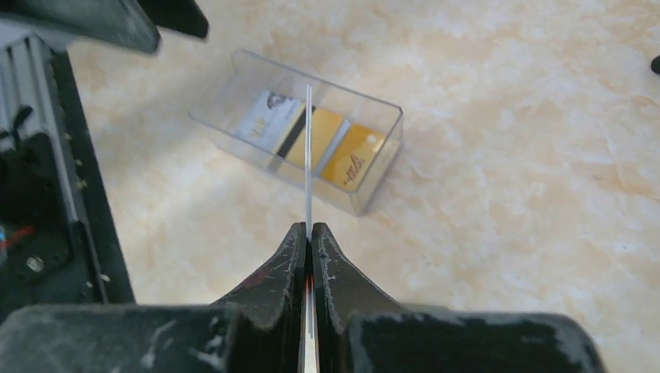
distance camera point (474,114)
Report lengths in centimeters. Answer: 41cm.
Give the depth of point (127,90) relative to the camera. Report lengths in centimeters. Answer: It's 51cm away.
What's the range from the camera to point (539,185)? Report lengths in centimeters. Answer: Somewhere near 37cm.
